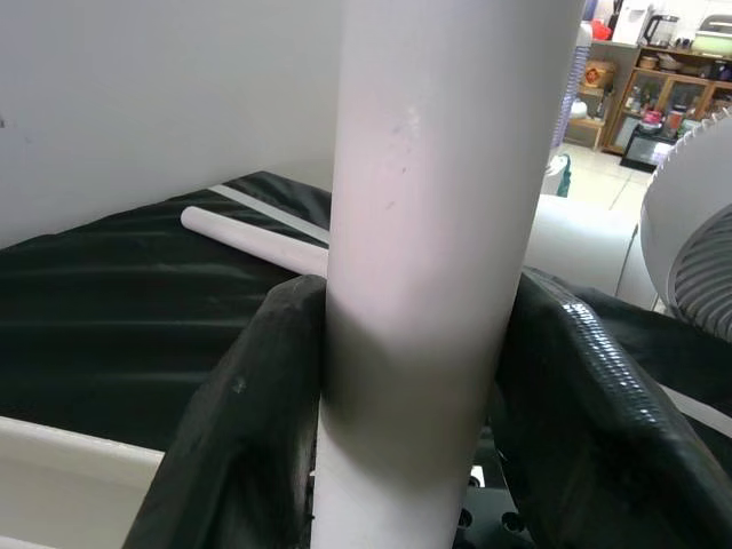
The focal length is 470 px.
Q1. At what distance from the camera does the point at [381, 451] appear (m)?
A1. It's 0.080 metres away.

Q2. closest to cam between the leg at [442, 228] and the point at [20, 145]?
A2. The leg at [442, 228] is nearer the lens.

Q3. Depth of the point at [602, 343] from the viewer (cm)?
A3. The point at [602, 343] sits about 6.4 centimetres away.

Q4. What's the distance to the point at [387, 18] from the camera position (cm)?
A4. 6.1 centimetres, roughly.

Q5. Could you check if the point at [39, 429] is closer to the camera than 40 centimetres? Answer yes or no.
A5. Yes.

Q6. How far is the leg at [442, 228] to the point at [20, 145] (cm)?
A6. Roughly 54.1 centimetres.

